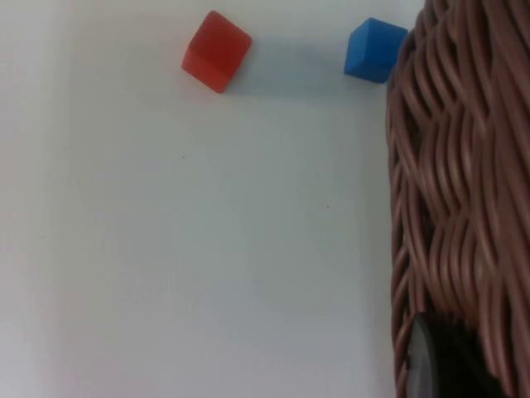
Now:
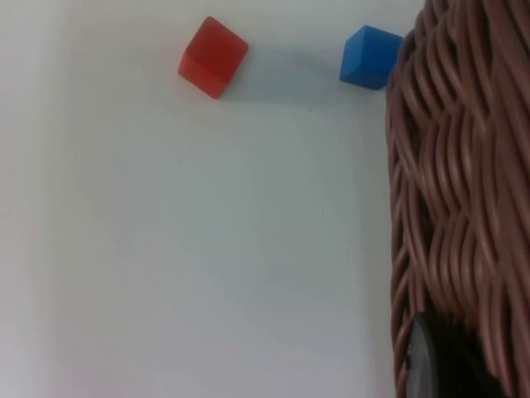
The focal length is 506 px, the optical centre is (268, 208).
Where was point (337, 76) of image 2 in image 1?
[341, 70]
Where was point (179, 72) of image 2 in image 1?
[182, 67]
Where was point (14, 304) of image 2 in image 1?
[20, 301]
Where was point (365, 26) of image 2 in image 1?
[370, 19]
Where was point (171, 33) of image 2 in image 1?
[174, 28]
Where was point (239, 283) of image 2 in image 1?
[245, 278]
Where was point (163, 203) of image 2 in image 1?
[168, 199]
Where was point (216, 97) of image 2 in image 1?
[220, 92]
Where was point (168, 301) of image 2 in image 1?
[174, 297]
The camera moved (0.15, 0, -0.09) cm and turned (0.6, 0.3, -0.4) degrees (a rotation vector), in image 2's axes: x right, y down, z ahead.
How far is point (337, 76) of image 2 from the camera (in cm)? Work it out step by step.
In image 1: (341, 70)
Lens distortion: small
Corrected for the turn = (341, 70) rotated by (-0.6, -0.3, 0.4) degrees = (339, 76)
Shift in x = 339 − 337 = 2 px, too small to triangulate
Depth by eye ≈ 35.2 cm
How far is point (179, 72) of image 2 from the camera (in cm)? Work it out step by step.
In image 1: (182, 67)
Lens distortion: small
Corrected for the turn = (182, 67) rotated by (-0.6, -0.3, 0.4) degrees = (180, 72)
Shift in x = 180 − 179 = 1 px, too small to triangulate
Depth by eye ≈ 31.1 cm
